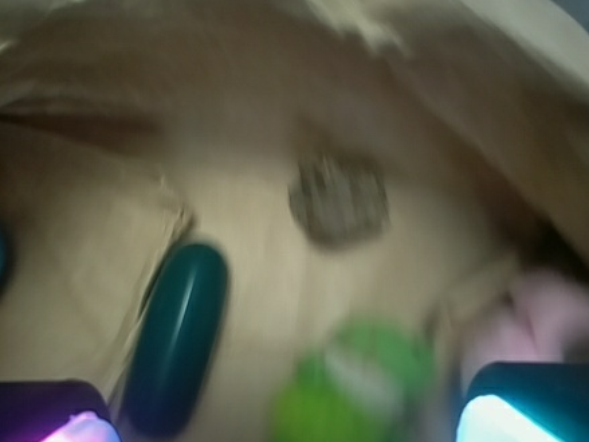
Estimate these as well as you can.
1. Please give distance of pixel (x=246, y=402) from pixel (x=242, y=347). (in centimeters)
around 2.1 centimeters
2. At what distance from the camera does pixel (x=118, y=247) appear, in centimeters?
around 16.7 centimeters
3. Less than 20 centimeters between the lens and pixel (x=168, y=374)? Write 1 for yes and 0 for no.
1
